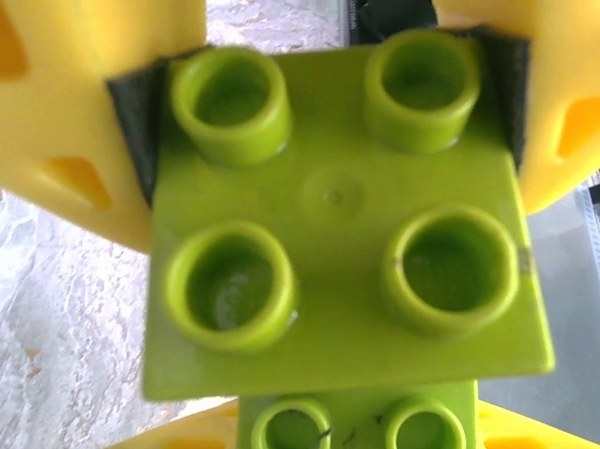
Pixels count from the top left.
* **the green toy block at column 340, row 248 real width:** 3.3 cm
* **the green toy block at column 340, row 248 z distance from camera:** 3.8 cm
